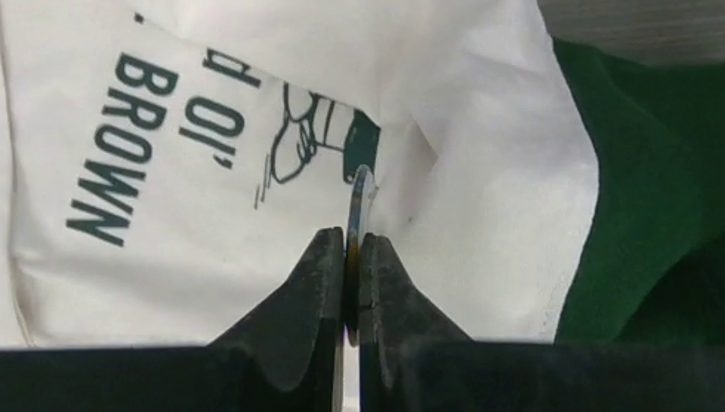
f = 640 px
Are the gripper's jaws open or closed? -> Closed, or nearly so
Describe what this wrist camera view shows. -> The dark jaws of a gripper reach in from the bottom of the view over a white piece of fabric with dark green sections. The fabric is partly folded over and has dark printed lettering, including the word BROWN, and part of a cartoon drawing. A bit of grey surface shows at the top right.
Which of these is closer to the viewer: the spot at (x=660, y=101) or the cream garment seen at (x=178, y=34)? -> the spot at (x=660, y=101)
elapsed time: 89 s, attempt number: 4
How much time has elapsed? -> 89 s
Could you work out the distance between the cream garment seen at (x=178, y=34) and the spot at (x=55, y=103)? No need to be exact. -> 70mm
What is the distance between the camera and the spot at (x=93, y=205)? No need to be exact. -> 307mm
